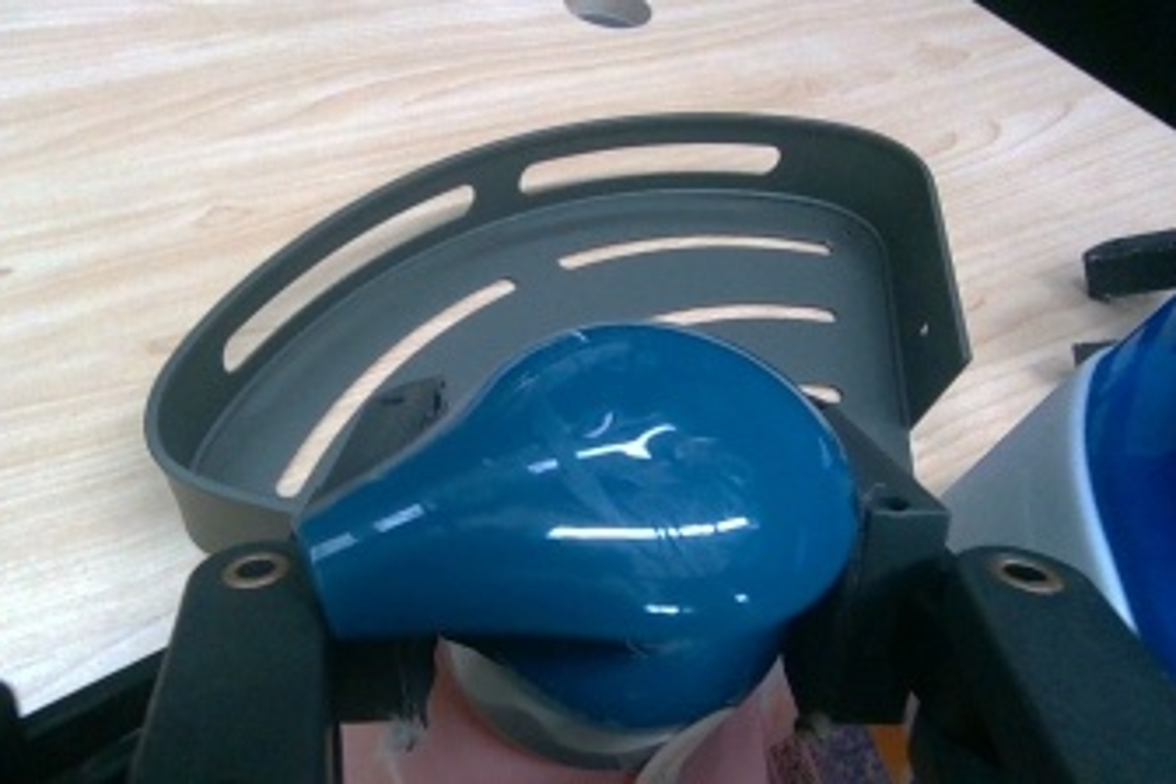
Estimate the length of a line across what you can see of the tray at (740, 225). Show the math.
Physical span ≈ 25.1 cm
Edge pixels: (167, 364), (949, 269)
Span in pixels = √((949 - 167)² + (364 - 269)²) = 788 px
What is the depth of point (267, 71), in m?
0.351
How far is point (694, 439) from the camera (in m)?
0.076
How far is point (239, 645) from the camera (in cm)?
6.3
